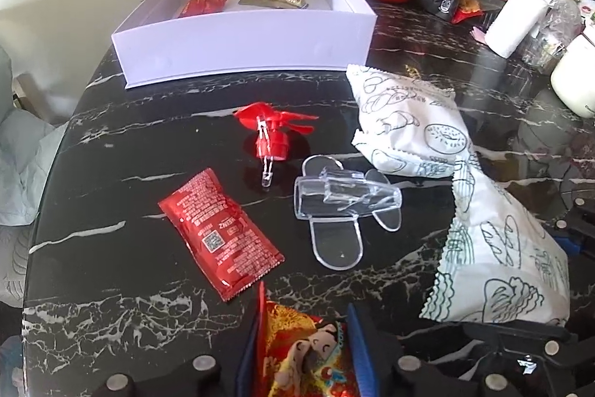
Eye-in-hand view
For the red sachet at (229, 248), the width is 3.7 centimetres.
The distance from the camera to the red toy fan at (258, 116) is 15.6 centimetres.
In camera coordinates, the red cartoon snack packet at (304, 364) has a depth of 9.6 centimetres.
